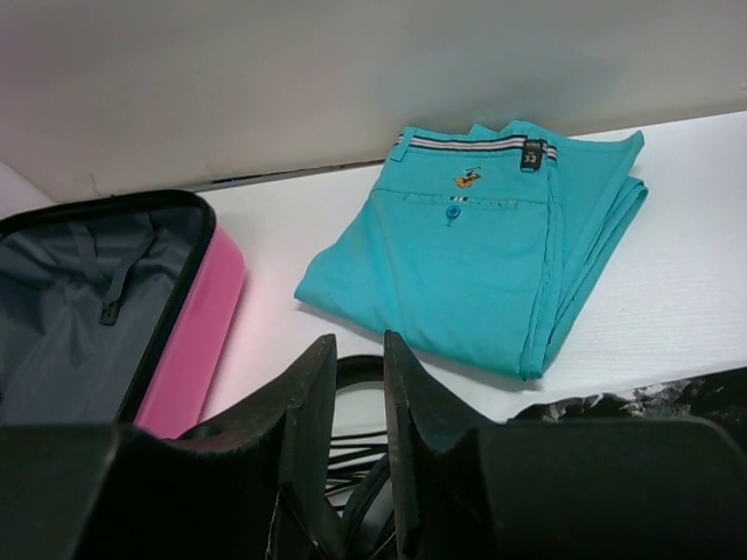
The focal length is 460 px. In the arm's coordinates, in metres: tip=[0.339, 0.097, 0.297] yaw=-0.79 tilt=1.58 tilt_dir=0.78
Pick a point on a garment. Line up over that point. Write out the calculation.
Garment: pixel (475, 250)
Going straight down, the gripper lands at: (483, 530)
Gap right in the image ≈ 0.035 m
Gap up in the image ≈ 0.244 m
Image right, in the arm's axes = (cos(yaw), sin(yaw)) = (cos(-0.79), sin(-0.79)) = (0.704, -0.710)
Image up, in the arm's axes = (-sin(yaw), cos(yaw)) = (0.710, 0.704)
Move = gap right × image right + gap up × image up = 0.035 × (0.704, -0.710) + 0.244 × (0.710, 0.704) = (0.198, 0.147) m
Target = tip + move = (0.339, 0.097) + (0.198, 0.147) = (0.537, 0.244) m
Length of the move = √(0.198² + 0.147²) = 0.247 m
Lined up already (within 0.02 m)? 0.247 ≥ 0.02, so no
